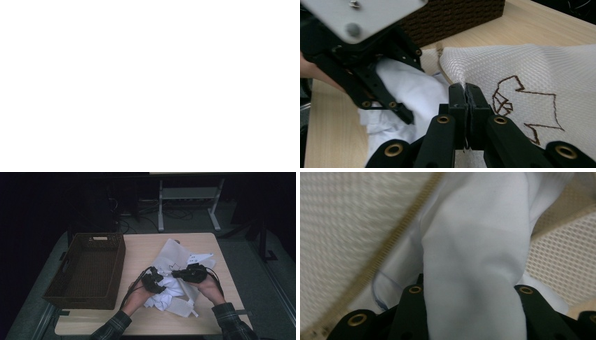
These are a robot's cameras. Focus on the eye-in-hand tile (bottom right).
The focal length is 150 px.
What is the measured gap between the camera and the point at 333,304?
0.501 feet

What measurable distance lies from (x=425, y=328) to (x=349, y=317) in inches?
1.26

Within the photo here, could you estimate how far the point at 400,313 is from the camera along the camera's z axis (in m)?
0.062

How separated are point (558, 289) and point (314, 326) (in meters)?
0.248

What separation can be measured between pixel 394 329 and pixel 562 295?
6.49 inches

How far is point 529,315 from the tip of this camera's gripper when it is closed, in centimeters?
6.1

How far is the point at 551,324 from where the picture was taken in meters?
0.055

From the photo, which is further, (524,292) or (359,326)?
(524,292)

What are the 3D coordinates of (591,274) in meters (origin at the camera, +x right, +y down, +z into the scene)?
(0.150, 0.018, 0.157)

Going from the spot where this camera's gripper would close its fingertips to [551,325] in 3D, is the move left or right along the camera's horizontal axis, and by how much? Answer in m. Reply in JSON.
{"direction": "right", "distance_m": 0.028}

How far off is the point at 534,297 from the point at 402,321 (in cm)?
6.0

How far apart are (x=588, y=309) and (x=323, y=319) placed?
0.259 meters

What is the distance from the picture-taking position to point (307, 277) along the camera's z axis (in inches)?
6.28

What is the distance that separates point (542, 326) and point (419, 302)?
0.050 meters

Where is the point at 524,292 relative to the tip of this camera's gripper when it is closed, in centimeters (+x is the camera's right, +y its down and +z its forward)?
(2.9, 1.1, -3.7)

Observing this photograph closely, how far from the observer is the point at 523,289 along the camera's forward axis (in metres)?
0.079

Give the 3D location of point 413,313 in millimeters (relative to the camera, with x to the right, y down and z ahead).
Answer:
(-14, 24, 63)

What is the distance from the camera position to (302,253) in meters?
0.164

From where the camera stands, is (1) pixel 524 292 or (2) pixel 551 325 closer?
(2) pixel 551 325

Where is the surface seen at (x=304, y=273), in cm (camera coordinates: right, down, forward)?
(-15.4, 1.8, 16.1)

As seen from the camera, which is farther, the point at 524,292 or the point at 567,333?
the point at 524,292

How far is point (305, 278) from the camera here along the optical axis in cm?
16.0

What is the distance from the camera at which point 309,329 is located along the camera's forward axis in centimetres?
14.9

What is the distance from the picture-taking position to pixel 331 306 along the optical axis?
15.2 cm
